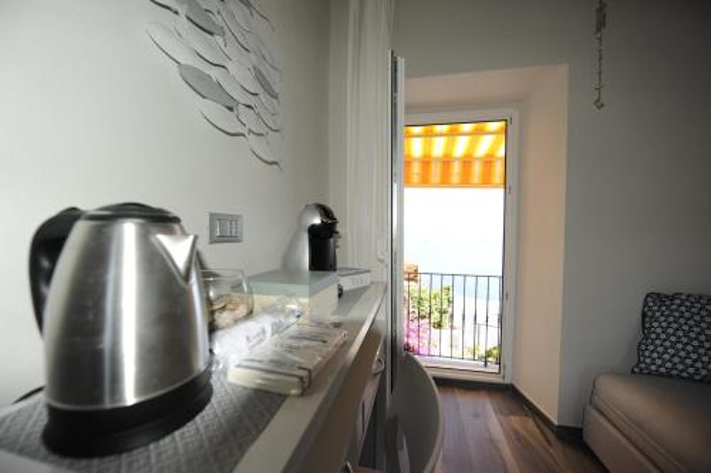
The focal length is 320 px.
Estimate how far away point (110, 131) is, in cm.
46.4
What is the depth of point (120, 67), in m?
0.473
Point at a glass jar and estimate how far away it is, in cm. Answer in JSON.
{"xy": [226, 297], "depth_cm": 51.4}
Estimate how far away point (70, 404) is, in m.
0.313
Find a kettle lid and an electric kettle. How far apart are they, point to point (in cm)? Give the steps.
Kettle lid: pixel (131, 213), depth ≈ 33.2 cm
Electric kettle: pixel (118, 328), depth ≈ 31.7 cm
Difference in the image plane ≈ 11.7 cm
Depth difference = 33.2 - 31.7 = 1.5 cm
Total distance = √(difference in the image plane² + depth difference²) = √(11.7² + 1.5²) = 11.8 cm
